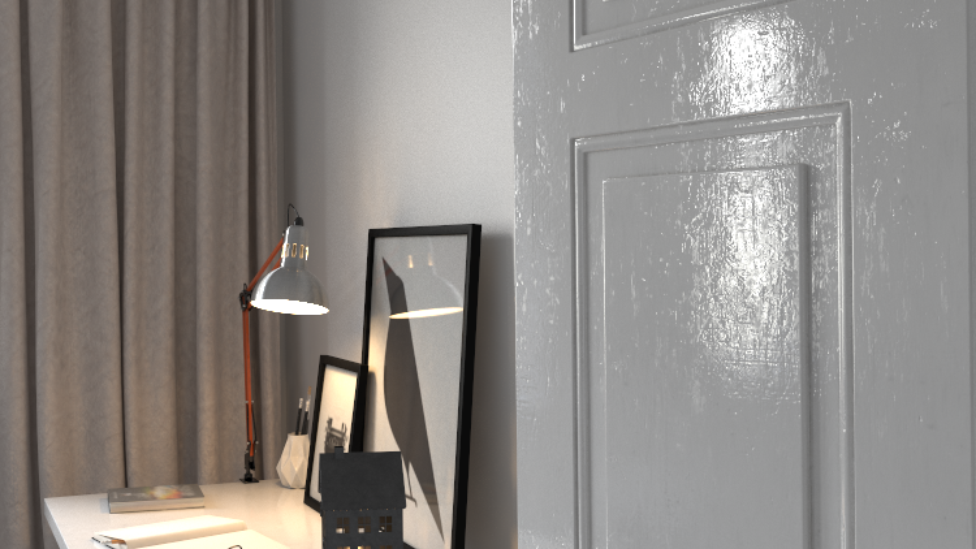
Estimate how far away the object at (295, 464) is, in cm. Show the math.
Endpoints: (296, 434), (288, 487)
Real span ≈ 13.0 cm
Span in pixels = sqrt((296 - 288)^2 + (487 - 434)^2) = 54 px
Focal length ≈ 1150 px
Distance = focal length * real span / span in pixels = 1150 * 13.0 / 54 = 276.9 cm
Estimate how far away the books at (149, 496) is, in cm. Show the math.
Endpoints: (108, 501), (203, 494)
Real span ≈ 21.6 cm
Span in pixels = sqrt((203 - 108)^2 + (501 - 494)^2) = 95 px
Distance = focal length * real span / span in pixels = 1150 * 21.6 / 95 = 261.5 cm
